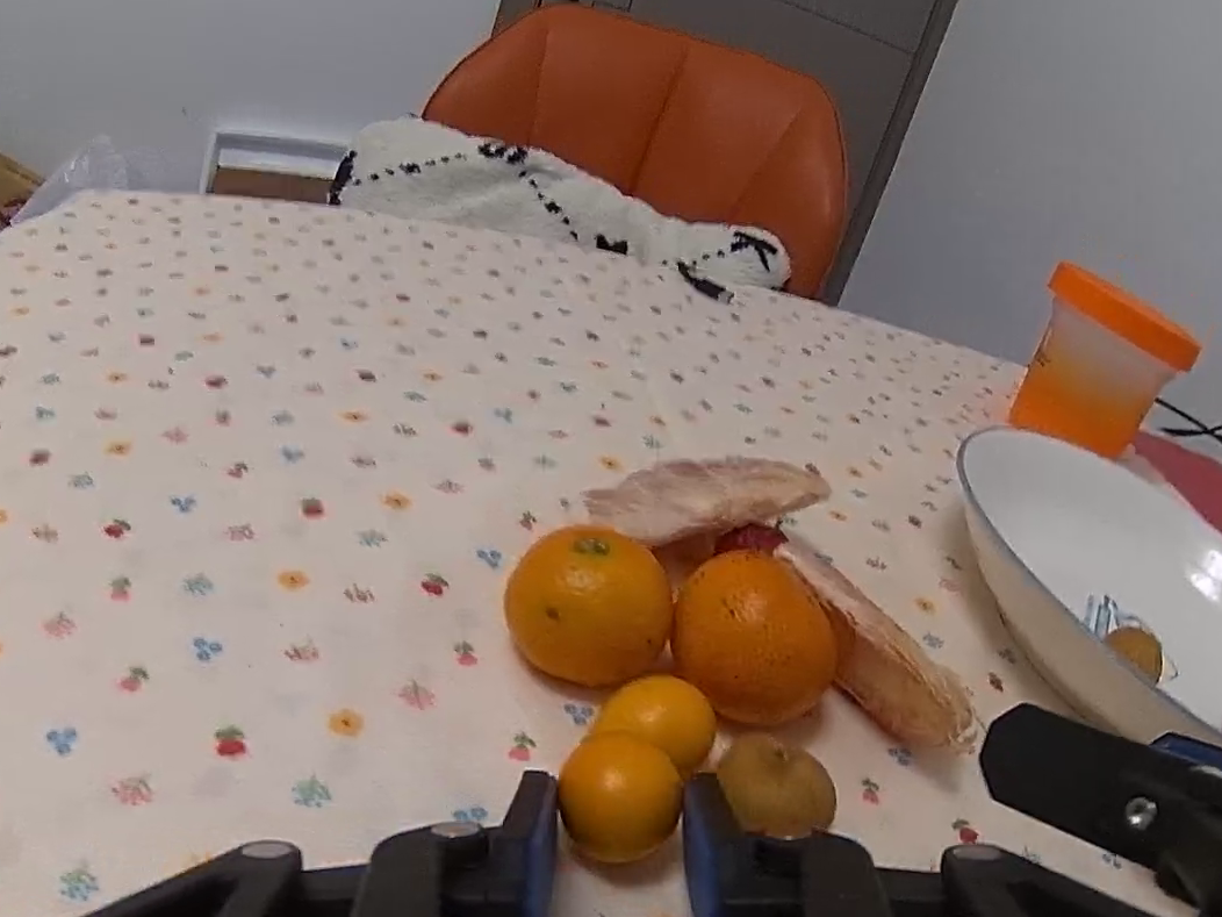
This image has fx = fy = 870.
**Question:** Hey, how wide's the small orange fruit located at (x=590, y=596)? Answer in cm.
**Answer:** 3.8cm

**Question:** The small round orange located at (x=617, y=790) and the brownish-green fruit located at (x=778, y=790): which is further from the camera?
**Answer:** The brownish-green fruit

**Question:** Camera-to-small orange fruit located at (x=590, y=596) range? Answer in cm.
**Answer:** 19.0cm

